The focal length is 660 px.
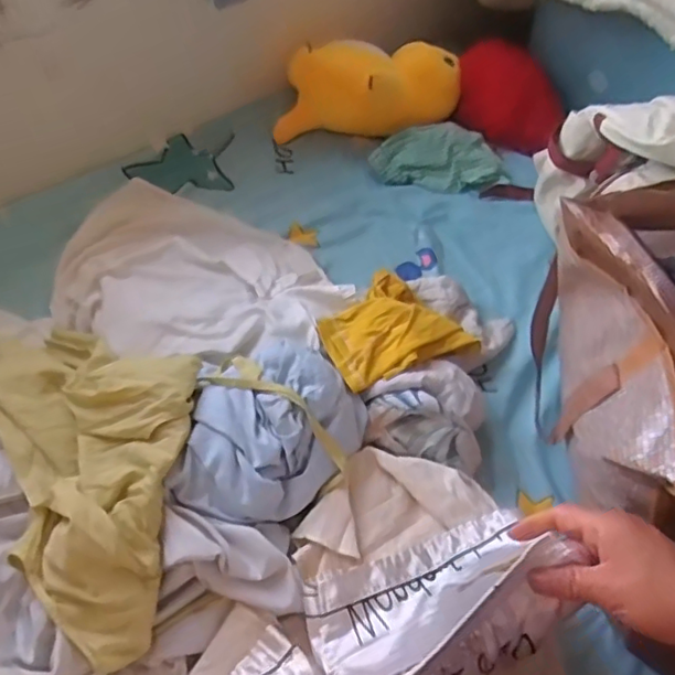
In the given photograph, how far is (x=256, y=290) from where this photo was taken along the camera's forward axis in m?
0.980

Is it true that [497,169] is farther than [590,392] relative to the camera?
Yes

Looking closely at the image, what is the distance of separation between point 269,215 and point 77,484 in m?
0.597

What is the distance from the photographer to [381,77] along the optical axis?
47.46 inches

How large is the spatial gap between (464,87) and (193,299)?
0.678 metres

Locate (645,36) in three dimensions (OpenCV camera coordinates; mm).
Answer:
(519, -506, 1104)

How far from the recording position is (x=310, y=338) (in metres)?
0.904

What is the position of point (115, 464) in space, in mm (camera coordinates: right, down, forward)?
(-262, 150, 772)

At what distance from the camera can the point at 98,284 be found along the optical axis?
3.338 feet

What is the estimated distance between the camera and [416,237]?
110.8 cm

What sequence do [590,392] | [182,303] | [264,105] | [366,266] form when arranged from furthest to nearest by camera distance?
[264,105]
[366,266]
[182,303]
[590,392]

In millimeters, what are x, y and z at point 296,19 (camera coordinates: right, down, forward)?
(-83, -635, 1309)

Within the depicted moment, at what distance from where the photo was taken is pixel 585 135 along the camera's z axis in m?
1.040

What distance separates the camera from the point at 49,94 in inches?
41.98

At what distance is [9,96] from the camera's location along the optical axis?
40.35 inches

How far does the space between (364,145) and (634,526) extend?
3.294ft

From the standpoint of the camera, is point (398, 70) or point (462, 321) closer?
point (462, 321)

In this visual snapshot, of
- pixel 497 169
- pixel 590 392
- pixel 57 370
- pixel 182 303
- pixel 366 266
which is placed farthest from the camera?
pixel 497 169

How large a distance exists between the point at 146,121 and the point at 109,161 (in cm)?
10.4

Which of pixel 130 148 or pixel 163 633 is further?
pixel 130 148

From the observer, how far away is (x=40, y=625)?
698mm

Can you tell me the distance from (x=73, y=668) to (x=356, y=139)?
0.997m

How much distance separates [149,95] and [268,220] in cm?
33.3
